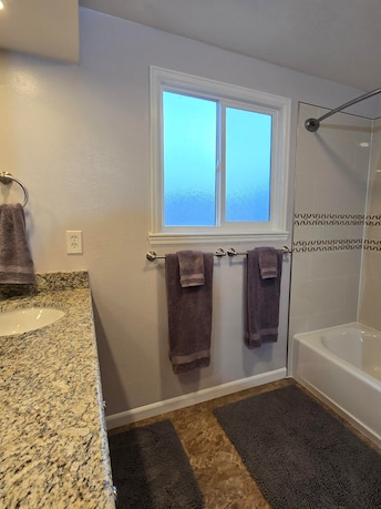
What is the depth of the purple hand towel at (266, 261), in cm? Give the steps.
Endpoints: (267, 247), (267, 279)
Physical size ≈ 22.2 cm
Size in pixels = 279 - 247 = 32 px
Focal length ≈ 280 px
Distance = focal length · physical size / size in pixels = 280 · 22.2 / 32 = 194.2 cm
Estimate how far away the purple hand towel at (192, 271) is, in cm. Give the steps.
Endpoints: (191, 251), (191, 287)
Physical size ≈ 22.0 cm
Size in pixels = 287 - 251 = 36 px
Distance = focal length · physical size / size in pixels = 280 · 22.0 / 36 = 171.1 cm
